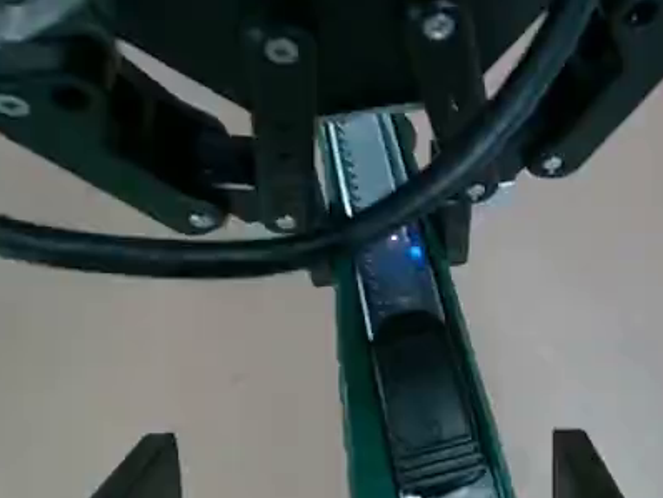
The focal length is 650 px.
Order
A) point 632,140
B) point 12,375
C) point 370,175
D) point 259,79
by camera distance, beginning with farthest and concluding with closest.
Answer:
1. point 12,375
2. point 632,140
3. point 370,175
4. point 259,79

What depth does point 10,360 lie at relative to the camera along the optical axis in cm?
58.9

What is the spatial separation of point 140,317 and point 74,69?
475mm

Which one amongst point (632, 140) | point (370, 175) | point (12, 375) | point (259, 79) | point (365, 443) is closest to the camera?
point (259, 79)

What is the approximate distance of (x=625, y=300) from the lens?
0.544 meters

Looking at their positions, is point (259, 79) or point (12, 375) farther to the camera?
point (12, 375)

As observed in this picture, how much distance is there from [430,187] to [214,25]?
52 millimetres

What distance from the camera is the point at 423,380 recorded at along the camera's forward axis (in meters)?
0.158

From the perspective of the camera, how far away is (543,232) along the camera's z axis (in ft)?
1.796

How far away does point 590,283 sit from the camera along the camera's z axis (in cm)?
54.6

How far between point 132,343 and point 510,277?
1.084 feet

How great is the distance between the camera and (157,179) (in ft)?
0.516

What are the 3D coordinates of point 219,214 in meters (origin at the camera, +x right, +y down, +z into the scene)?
(-0.028, -0.009, 0.171)

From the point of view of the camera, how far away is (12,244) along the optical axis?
13.3 centimetres

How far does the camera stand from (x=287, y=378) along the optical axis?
57.1 centimetres

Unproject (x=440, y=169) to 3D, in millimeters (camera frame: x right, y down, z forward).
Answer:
(22, -16, 128)

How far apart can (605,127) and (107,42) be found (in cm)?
11.0

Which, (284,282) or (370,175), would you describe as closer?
(370,175)

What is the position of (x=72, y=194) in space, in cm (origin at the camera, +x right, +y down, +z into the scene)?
(-22.0, -4.8, 57.9)

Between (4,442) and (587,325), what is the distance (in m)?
0.510

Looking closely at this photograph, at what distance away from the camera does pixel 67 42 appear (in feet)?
0.414

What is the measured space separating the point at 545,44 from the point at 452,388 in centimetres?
8.3

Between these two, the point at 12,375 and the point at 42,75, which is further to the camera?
the point at 12,375
